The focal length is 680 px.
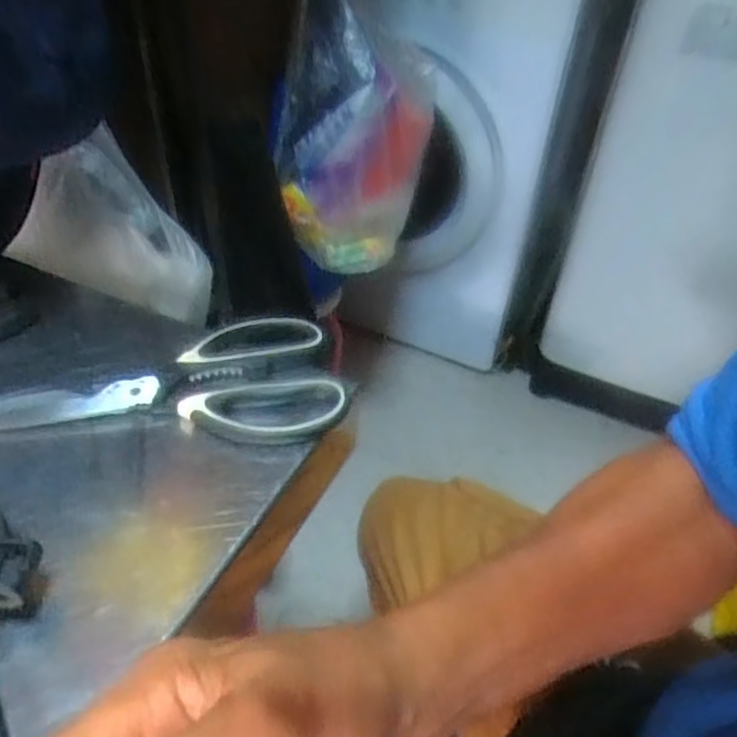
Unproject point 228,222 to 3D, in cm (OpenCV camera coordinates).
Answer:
(-18.0, -18.8, 86.4)

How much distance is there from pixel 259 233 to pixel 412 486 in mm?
441

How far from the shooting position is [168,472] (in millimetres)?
329

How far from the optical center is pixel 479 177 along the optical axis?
4.001 ft

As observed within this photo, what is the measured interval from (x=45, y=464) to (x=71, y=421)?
0.088 ft

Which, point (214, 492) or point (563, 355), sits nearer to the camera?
point (214, 492)

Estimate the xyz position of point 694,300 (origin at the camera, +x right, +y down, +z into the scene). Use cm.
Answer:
(59.1, -12.3, 121.7)

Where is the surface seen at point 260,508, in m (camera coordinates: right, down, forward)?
(-0.051, 0.066, 0.319)

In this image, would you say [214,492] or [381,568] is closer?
[214,492]

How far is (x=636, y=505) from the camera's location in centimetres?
31.6

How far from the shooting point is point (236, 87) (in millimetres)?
921

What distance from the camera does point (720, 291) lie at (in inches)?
46.99

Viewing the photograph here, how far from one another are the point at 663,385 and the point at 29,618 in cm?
125.8

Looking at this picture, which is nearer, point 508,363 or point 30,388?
point 30,388

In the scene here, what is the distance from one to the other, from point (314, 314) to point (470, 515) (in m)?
0.666

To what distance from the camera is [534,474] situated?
4.353 ft

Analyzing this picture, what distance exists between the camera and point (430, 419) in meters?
1.369

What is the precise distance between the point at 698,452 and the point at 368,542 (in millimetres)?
364

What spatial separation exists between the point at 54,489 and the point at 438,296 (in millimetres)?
1189

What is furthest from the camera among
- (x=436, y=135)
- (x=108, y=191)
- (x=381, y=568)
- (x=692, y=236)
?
(x=692, y=236)

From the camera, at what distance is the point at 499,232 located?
139.2 cm

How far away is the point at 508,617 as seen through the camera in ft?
0.882

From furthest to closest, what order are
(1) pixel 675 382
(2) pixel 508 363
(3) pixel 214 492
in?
(2) pixel 508 363 → (1) pixel 675 382 → (3) pixel 214 492
